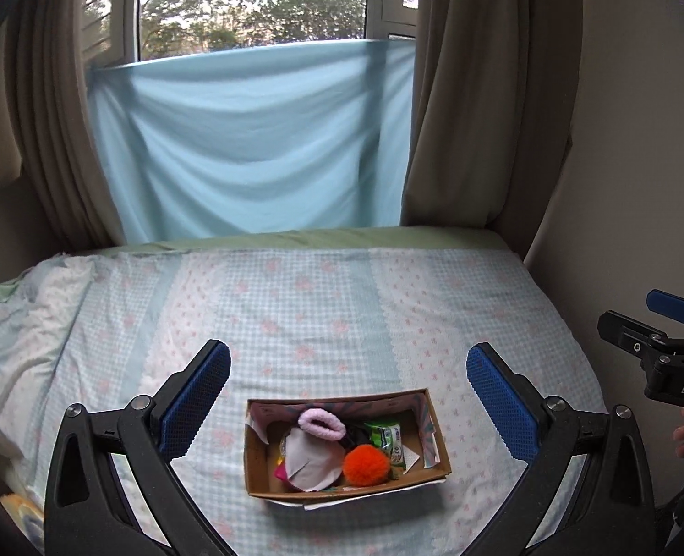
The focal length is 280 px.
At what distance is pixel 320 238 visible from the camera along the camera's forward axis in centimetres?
89.2

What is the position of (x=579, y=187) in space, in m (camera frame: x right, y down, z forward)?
(0.796, -0.293, 0.658)

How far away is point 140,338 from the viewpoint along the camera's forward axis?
59.7 centimetres

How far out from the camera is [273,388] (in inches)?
21.60

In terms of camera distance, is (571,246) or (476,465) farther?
(571,246)

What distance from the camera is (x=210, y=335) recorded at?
628 mm

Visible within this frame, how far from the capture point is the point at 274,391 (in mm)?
544

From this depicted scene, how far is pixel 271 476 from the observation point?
16.09 inches

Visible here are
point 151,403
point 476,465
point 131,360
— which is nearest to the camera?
point 151,403

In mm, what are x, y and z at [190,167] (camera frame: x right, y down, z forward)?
(-584, -411, 908)

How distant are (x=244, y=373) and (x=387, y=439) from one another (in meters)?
0.328

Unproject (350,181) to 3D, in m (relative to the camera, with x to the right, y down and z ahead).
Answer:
(0.032, -0.372, 1.044)

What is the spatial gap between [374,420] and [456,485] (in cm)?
21.9

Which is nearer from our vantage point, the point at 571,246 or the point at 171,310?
the point at 171,310

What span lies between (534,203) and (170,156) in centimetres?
139.0

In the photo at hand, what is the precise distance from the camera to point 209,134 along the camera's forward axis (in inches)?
32.81

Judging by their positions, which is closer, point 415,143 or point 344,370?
point 344,370

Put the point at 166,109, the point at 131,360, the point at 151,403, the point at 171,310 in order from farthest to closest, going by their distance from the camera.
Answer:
the point at 166,109, the point at 171,310, the point at 131,360, the point at 151,403

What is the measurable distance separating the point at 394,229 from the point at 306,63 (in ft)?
2.105

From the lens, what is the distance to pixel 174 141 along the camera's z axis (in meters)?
0.824

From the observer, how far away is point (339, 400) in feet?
1.463

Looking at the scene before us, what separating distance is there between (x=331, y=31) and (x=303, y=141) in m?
0.418

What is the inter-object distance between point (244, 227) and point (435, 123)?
0.840 m
